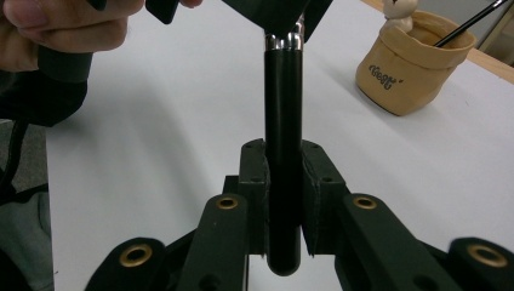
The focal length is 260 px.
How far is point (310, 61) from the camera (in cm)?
33.6
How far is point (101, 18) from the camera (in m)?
0.128
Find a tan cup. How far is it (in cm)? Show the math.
Position in the image: (405, 68)
Endpoints: (381, 106), (440, 17)
Apparent size = sqrt((440 - 381)^2 + (106 - 17)^2) = 107 px
Real size: about 10.1 cm
Depth = focal length * real size / apparent size = 260 * 10.1 / 107 = 24.5 cm
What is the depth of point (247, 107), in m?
0.270
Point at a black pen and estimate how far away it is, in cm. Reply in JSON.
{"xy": [463, 29], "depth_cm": 24.0}
